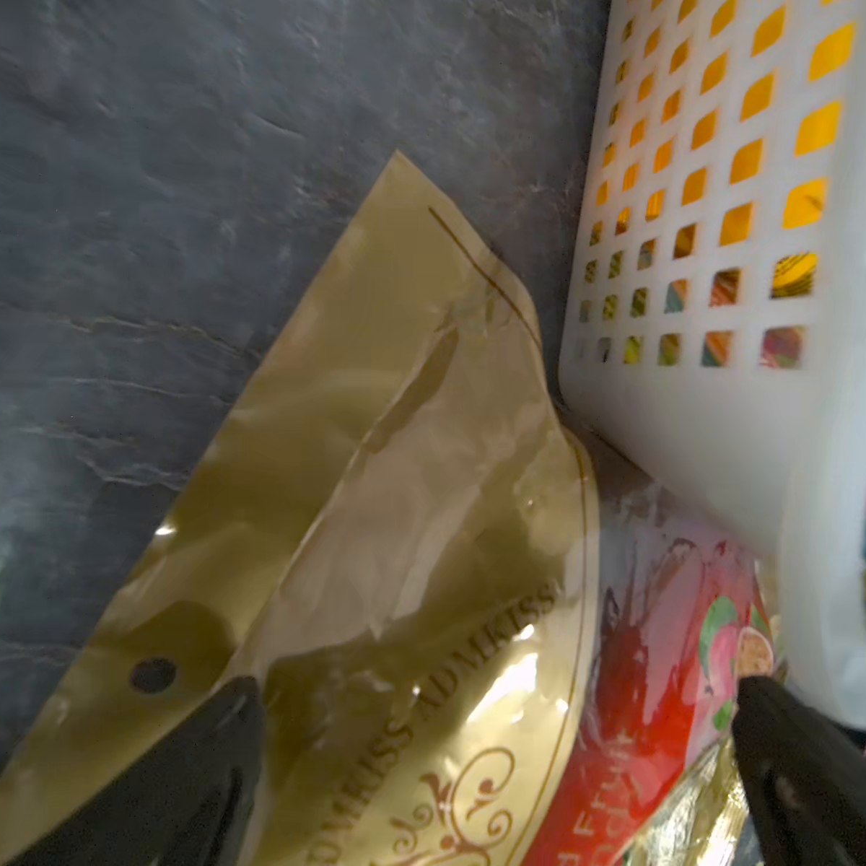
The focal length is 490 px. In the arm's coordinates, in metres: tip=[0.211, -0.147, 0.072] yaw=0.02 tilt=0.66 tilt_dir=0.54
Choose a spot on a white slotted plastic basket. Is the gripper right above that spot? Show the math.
White slotted plastic basket: pixel (734, 386)
Spot straight below the gripper: (459, 665)
Error right in the picture ≈ 0.034 m
Error up in the picture ≈ 0.057 m
Picture right, in the arm's axes = (cos(yaw), sin(yaw)) = (cos(0.02), sin(0.02)) = (1.000, 0.020)
Picture up, in the arm's axes = (-sin(yaw), cos(yaw)) = (-0.020, 1.000)
Move = error right × picture right + error up × picture up = 0.034 × (1.000, 0.020) + 0.057 × (-0.020, 1.000) = (0.033, 0.058) m
New position = tip + move = (0.211, -0.147) + (0.033, 0.058) = (0.244, -0.089) m
Length of the move = √(0.033² + 0.058²) = 0.067 m
Lined up (within 0.02 m)? 0.067 ≥ 0.02, so no
